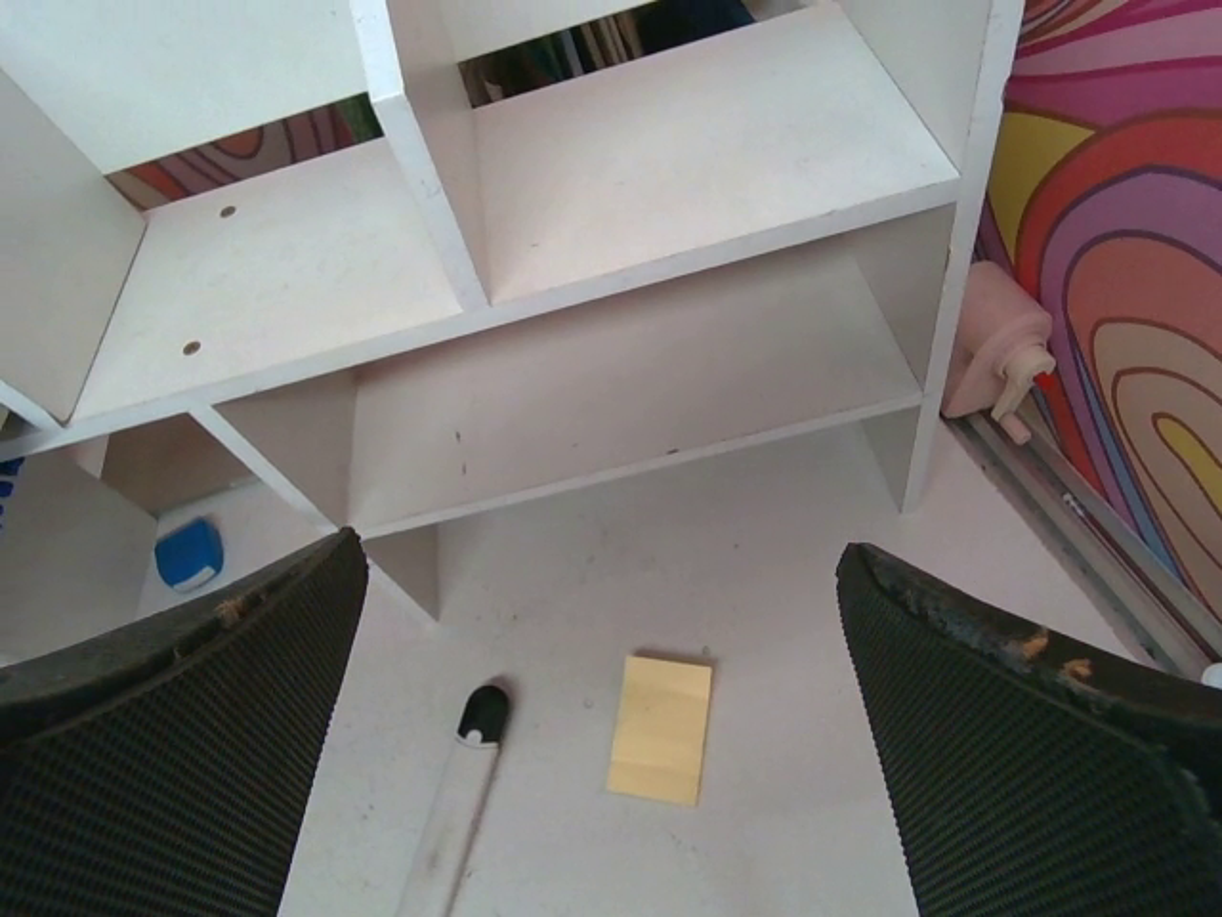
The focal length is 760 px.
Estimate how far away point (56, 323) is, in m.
0.323
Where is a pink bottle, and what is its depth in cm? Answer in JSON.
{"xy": [999, 354], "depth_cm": 46.0}
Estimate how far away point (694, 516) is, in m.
0.508
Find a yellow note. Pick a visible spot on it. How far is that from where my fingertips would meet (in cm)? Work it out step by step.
Where the fingertips would meet: pixel (600, 554), depth ≈ 14.9 cm
Yellow note: pixel (663, 705), depth ≈ 43.7 cm
Ahead = object depth - fingertip depth = 43.7 - 14.9 = 28.8 cm
Right of the fingertips ≈ 3.3 cm
Down from the fingertips ≈ 12.1 cm
Straight-line distance = √(ahead² + right² + down²) = √(28.8² + 3.3² + 12.1²) = 31.4 cm
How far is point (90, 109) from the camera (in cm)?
34.3
